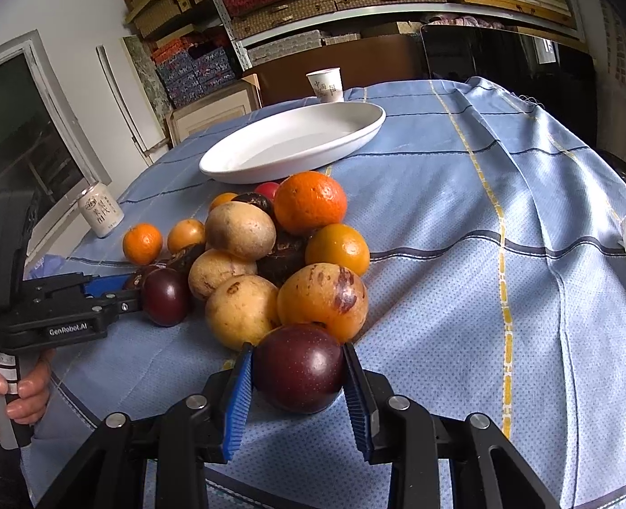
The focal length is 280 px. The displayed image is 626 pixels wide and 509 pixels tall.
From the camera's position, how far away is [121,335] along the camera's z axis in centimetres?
18.0

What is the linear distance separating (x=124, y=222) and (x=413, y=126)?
1.578 feet

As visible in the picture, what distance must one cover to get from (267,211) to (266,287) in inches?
2.62

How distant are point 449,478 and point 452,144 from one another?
0.32 m

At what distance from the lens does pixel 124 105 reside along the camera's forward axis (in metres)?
1.17

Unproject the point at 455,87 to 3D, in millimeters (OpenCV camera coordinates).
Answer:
(329, -390, 490)

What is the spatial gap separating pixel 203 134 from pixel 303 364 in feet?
2.57

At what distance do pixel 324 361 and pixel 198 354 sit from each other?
91 mm

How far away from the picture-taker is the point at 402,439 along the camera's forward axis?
0.190 feet

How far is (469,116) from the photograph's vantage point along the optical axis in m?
0.33

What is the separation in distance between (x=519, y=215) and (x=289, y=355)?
18.5cm

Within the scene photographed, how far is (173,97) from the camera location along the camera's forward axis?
1.44m

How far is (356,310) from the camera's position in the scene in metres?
0.12

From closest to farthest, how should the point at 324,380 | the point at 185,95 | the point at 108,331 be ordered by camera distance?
the point at 324,380 → the point at 108,331 → the point at 185,95

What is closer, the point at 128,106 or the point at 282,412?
the point at 282,412

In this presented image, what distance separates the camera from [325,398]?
0.324 feet

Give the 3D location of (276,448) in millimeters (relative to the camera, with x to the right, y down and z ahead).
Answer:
(-15, 83, 97)

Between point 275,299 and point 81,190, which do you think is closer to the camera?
point 275,299

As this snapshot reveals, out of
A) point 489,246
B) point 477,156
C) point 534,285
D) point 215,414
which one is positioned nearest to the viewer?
point 215,414

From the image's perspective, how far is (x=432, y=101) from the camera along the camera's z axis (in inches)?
17.18

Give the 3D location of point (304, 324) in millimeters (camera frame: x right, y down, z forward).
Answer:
(-3, 30, 114)

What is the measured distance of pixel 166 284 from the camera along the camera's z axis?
168mm

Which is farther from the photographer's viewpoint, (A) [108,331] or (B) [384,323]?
(A) [108,331]
